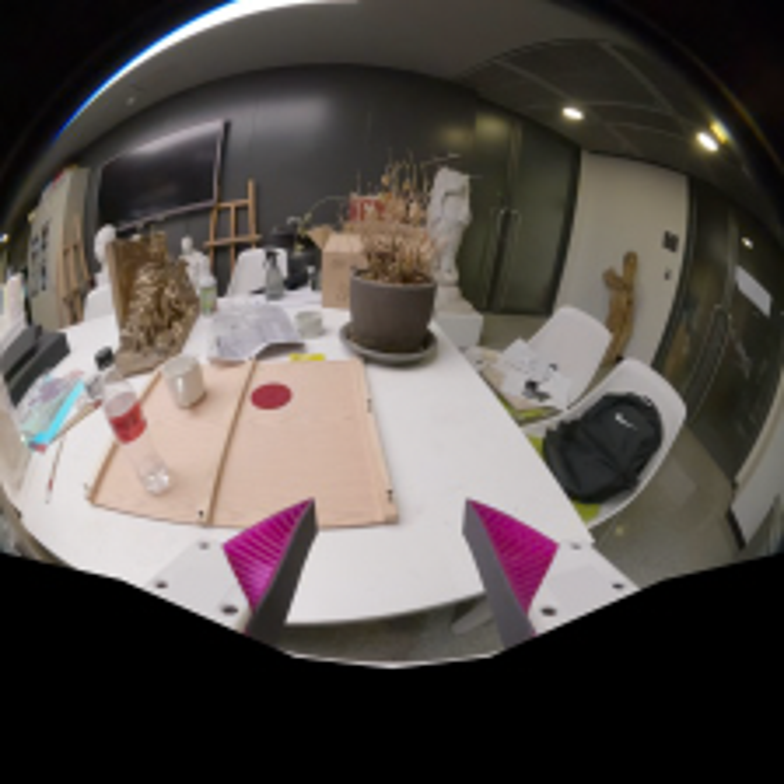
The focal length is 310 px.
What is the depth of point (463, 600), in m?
0.323
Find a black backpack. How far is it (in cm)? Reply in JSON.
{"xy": [596, 456], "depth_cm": 80.8}
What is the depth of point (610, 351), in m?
2.733
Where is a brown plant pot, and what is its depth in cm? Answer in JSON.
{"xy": [386, 316], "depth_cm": 70.9}
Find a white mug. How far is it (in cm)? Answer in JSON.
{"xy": [183, 376], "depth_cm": 50.0}
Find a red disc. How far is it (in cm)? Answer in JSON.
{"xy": [274, 397], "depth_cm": 60.9}
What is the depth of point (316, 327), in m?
0.848
